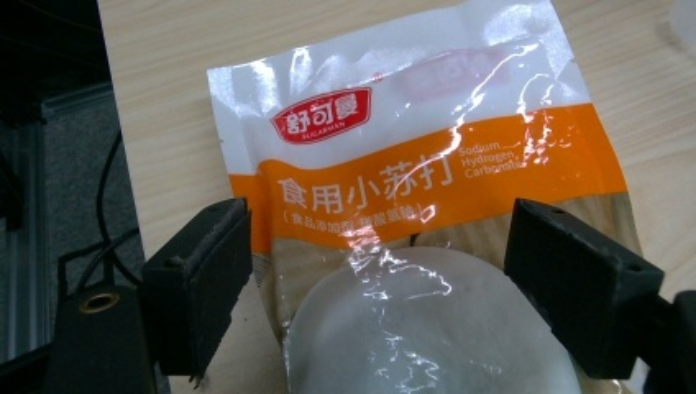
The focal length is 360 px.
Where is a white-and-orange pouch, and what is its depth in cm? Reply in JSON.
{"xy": [419, 119], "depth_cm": 14.2}
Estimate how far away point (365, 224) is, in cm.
13.5
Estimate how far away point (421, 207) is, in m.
0.131
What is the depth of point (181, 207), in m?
0.167
